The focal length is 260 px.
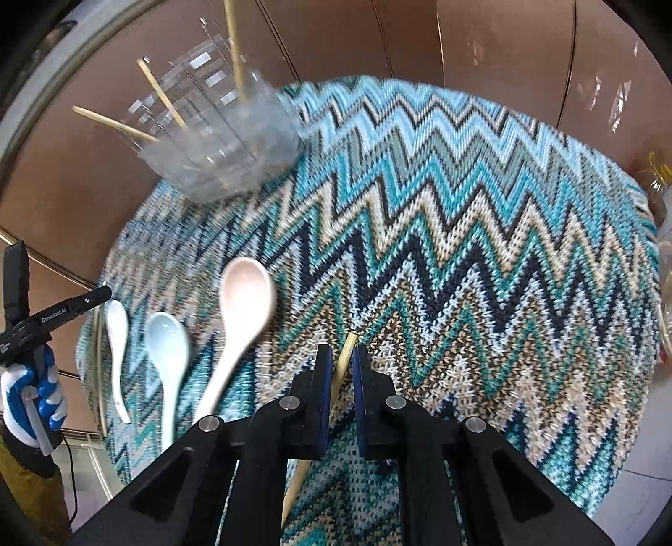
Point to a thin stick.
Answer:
(99,357)

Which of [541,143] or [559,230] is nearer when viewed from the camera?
[559,230]

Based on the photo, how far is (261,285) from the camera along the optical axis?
15.0 centimetres

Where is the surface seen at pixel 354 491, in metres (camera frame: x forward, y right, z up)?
(0.110, 0.007, -0.114)

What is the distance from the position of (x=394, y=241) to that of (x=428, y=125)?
0.132 meters

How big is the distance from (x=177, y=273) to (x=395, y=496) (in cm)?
24.9

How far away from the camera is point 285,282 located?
0.566 ft

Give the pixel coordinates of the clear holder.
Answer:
(227, 138)

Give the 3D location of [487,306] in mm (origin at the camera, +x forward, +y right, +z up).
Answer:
(129, 82, -12)

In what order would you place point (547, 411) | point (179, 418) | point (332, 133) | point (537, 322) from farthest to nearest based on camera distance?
point (332, 133) → point (179, 418) → point (537, 322) → point (547, 411)

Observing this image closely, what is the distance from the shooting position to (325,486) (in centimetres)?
11.5

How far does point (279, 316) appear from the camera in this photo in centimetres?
16.4

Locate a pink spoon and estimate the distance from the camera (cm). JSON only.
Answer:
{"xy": [244, 302], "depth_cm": 15.9}

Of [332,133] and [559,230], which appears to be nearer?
[559,230]

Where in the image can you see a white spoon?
[116, 336]

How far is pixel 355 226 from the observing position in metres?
0.173

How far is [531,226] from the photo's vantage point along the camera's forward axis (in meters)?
0.136

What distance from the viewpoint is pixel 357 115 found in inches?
8.88

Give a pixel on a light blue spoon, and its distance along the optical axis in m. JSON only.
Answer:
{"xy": [166, 340], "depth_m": 0.166}

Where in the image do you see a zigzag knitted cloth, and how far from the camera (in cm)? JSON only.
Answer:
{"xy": [462, 210], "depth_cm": 15.5}

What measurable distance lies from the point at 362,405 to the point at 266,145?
0.652 feet

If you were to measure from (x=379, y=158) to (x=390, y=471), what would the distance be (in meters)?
0.219

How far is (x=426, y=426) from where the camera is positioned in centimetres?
6.1
